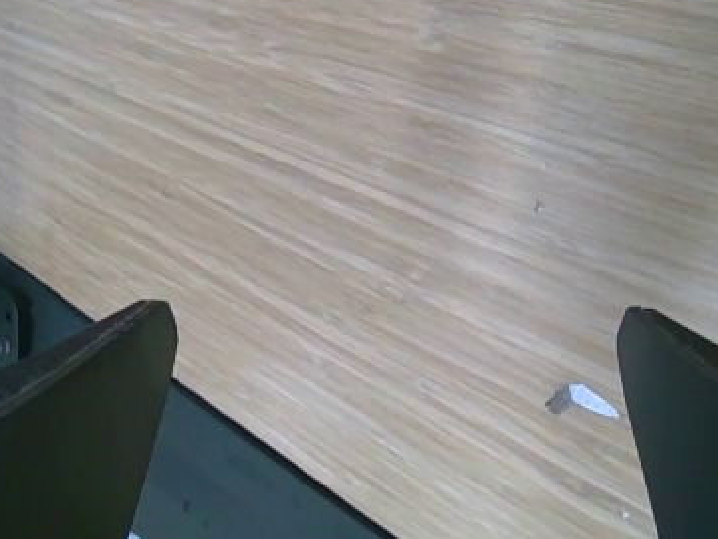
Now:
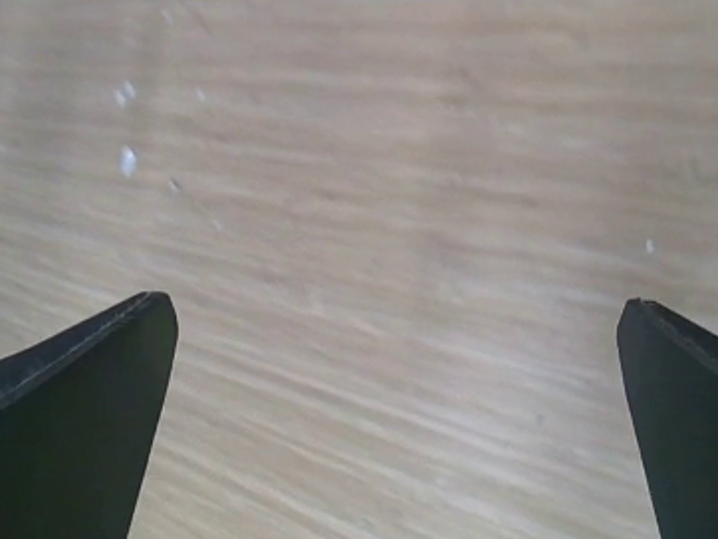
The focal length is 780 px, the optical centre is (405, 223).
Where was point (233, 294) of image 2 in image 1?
[178, 42]
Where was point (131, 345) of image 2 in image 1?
on the gripper
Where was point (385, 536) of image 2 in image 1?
[353, 332]
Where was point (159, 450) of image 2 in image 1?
[119, 225]
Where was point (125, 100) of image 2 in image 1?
out of view
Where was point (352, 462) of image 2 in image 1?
[315, 247]
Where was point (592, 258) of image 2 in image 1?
out of view
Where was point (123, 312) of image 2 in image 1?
on the gripper
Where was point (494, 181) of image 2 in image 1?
out of view
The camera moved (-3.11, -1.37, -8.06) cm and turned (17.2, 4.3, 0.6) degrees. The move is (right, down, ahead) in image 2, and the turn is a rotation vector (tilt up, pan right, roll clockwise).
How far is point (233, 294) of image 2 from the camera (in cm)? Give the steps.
In image 1: (178, 42)
Lens distortion: small
With the camera's turn undone = (178, 42) rotated by (-17.2, -4.3, -0.6) degrees = (118, 281)
Shift in x = 118 - 233 = -115 px
Pixels from centre = 118 - 405 = -287 px
Depth = (focal length * move right - pixels from centre * move ahead) / shift = (780 * (-3.11) - (-287) * (-8.06)) / (-115) = (-2425.8 - 2313.22) / (-115) = -4739.02 / (-115) = 41.2 cm
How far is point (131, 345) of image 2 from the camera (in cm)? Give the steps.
In image 1: it moves with the camera, so can't triangulate
Depth by eye ≈ 12.7 cm
